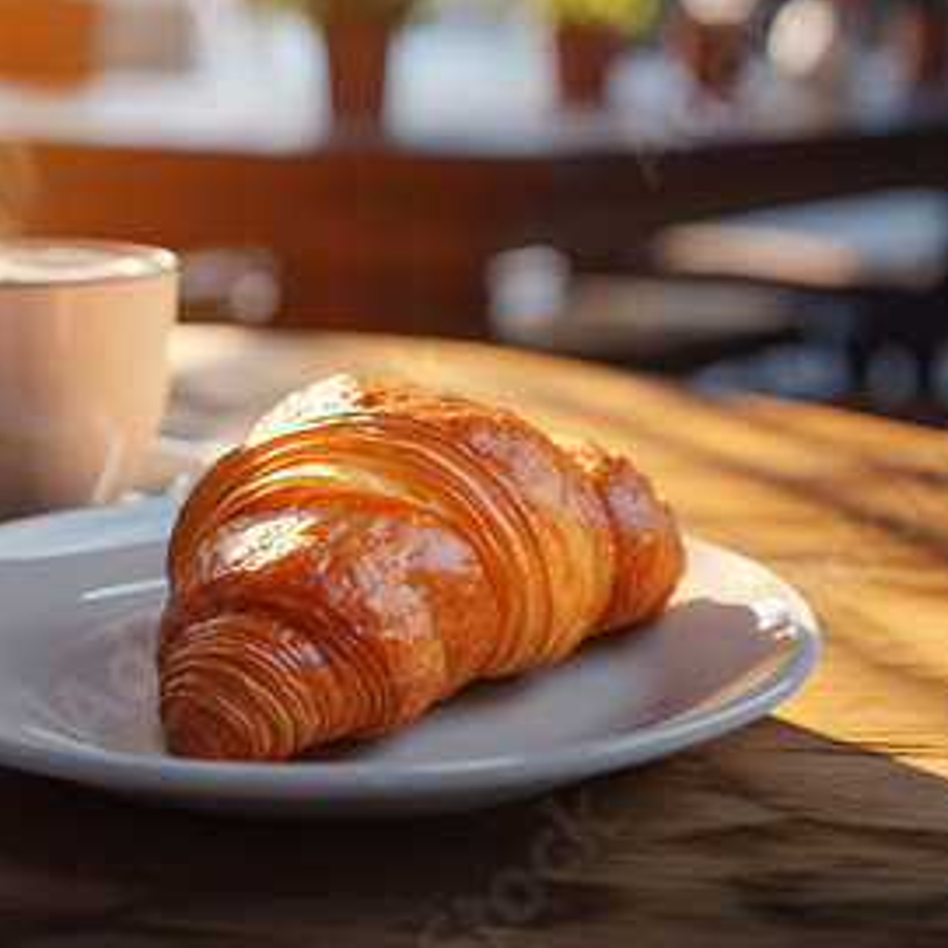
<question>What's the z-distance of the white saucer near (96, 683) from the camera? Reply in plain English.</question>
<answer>I'd say 60.9 cm.</answer>
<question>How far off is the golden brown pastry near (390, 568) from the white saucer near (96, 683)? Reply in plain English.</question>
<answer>The distance is about 7.2 cm.</answer>
